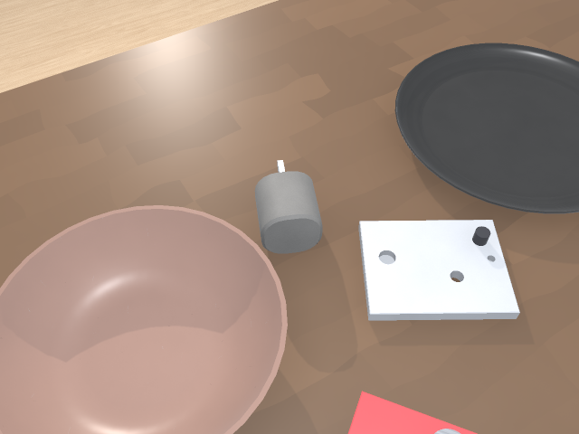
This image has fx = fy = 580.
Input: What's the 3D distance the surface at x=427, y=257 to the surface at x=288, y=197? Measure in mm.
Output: About 101 mm.
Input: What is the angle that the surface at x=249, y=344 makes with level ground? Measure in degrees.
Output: About 37°.
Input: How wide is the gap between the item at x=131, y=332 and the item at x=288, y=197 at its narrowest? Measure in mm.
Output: About 15 mm.
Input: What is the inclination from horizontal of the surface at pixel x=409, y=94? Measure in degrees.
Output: About 25°.
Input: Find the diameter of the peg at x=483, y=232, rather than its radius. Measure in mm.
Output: About 10 mm.
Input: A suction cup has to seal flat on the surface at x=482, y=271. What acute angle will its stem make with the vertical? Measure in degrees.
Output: About 0°.
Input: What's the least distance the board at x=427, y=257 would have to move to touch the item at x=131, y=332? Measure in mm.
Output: About 59 mm.
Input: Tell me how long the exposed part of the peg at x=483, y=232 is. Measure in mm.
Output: About 9 mm.
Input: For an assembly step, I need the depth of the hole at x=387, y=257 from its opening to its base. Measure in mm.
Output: About 5 mm.
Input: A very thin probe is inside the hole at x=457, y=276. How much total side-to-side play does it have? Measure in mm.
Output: About 9 mm.
